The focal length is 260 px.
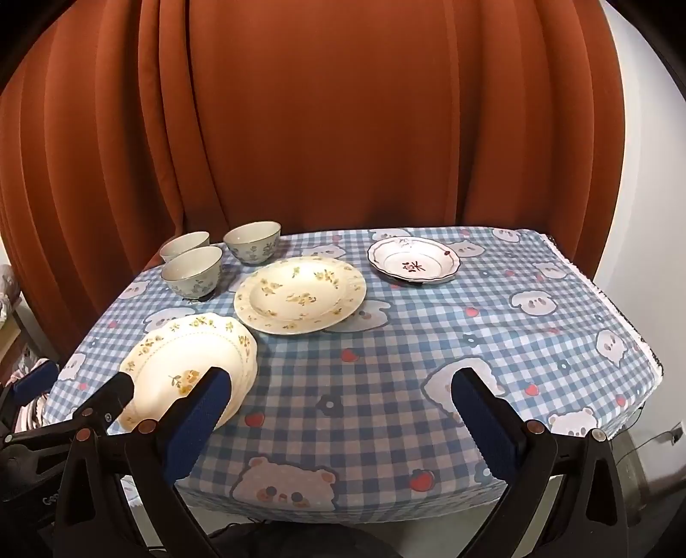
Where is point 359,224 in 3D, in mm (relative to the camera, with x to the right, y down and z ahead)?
(50, -182, 669)

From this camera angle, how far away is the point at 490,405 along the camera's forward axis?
75mm

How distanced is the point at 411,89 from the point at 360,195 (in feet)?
0.978

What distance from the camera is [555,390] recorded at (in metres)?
0.247

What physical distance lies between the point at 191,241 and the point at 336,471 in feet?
1.921

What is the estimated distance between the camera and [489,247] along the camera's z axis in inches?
22.93

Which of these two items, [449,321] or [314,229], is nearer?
[449,321]

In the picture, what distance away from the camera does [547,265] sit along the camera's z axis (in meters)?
0.507

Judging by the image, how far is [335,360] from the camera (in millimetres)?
328

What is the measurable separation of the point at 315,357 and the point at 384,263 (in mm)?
254

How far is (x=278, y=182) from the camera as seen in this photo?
58.6 centimetres

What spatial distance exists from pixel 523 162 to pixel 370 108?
448 millimetres

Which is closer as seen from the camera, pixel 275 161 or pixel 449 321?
pixel 449 321

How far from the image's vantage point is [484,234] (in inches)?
24.66

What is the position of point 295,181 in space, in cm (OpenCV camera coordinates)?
(-11.0, -27.1, 58.7)

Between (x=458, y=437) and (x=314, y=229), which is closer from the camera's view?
(x=458, y=437)

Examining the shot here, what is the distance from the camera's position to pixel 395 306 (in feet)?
1.347

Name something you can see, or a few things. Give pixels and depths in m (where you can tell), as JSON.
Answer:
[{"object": "small plate", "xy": [414, 260], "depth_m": 0.521}, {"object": "white wall", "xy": [643, 193]}, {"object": "bowls", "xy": [193, 271]}]
